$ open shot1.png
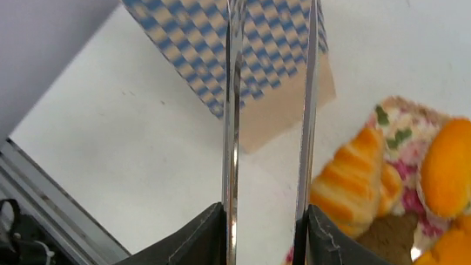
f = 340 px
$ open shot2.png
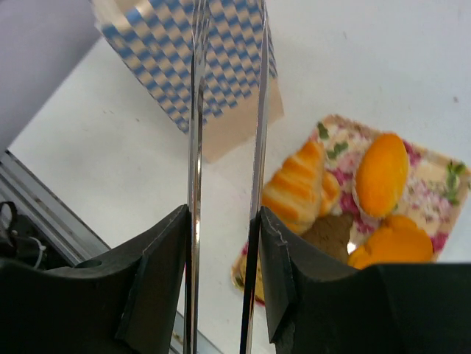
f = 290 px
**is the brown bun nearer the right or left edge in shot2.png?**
Right

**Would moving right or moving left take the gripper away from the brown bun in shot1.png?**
Left

